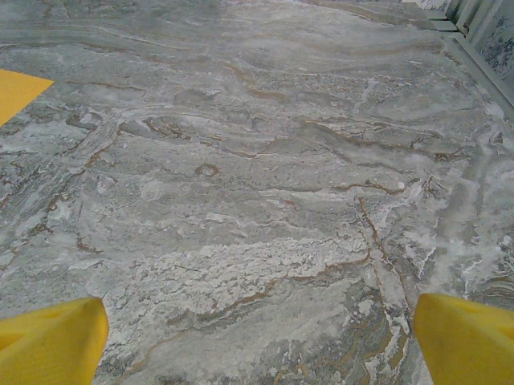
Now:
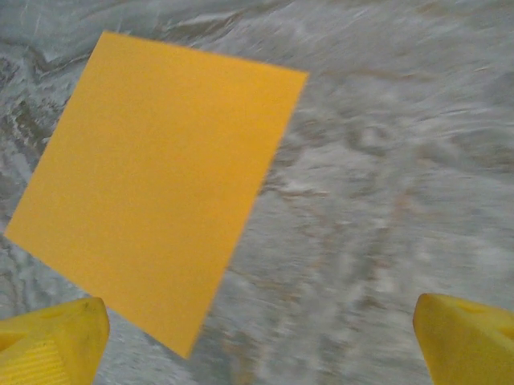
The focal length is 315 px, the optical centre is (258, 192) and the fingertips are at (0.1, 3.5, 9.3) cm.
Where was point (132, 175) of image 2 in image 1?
out of view
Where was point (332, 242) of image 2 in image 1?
[25, 186]
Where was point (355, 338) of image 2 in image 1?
[10, 260]
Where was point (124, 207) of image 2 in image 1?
out of view
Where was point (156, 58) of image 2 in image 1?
out of view
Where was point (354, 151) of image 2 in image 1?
[71, 126]
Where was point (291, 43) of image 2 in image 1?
[49, 65]
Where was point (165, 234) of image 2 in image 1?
out of view
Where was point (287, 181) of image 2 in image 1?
[3, 145]
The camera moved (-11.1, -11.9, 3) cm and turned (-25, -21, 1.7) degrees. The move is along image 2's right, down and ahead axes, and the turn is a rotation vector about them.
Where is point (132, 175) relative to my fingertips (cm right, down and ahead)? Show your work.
In image 1: out of view, so can't triangulate
Depth ≈ 23.2 cm
Right of the camera = (x − centre x) × depth / focal length = (132 − 258) × 23.2 / 315 = -9.3 cm
Down from the camera = (y − centre y) × depth / focal length = (175 − 192) × 23.2 / 315 = -1.3 cm
Offset = (right, down, depth) − fingertips = (-9.3, -1.3, 23.2) − (0.1, 3.5, 9.3) = (-9.4, -4.8, 13.9) cm
Would closing now pinch that exact spot? no
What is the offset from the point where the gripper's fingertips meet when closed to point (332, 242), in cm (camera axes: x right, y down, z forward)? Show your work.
In image 1: (25, 186)
Lens distortion: small
With the camera's turn undone = (25, 186) rotated by (25, 21, -1.7) degrees = (157, 56)
Shift in y = 56 − 242 = -186 px
Pixels from centre = 56 − 192 = -136 px
Depth = (focal length × move down − pixels from centre × move ahead) / shift = (315 × (-11.9) − (-136) × 3) / (-186) = (-3748.5 − (-408)) / (-186) = -3340.5 / (-186) = 18.0 cm
Right of the camera = (x − centre x) × depth / focal length = (332 − 258) × 18.0 / 315 = 4.2 cm
Down from the camera = (y − centre y) × depth / focal length = (242 − 192) × 18.0 / 315 = 2.9 cm
Offset = (right, down, depth) − fingertips = (4.2, 2.9, 18.0) − (0.1, 3.5, 9.3) = (4.1, -0.6, 8.7) cm
Would closing now pinch that exact spot? no
